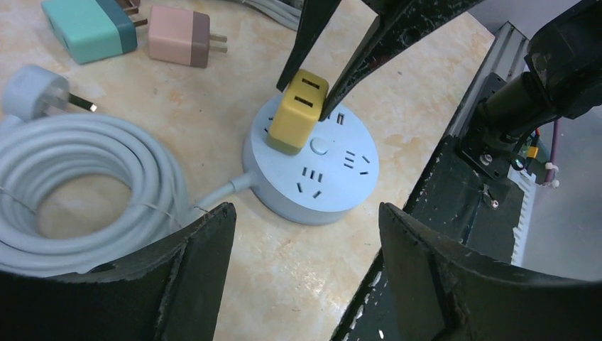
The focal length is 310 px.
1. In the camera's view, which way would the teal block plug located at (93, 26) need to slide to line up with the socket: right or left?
Right
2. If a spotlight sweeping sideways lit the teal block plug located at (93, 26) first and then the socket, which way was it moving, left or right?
Right
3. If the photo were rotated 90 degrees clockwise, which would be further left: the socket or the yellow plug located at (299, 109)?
The socket
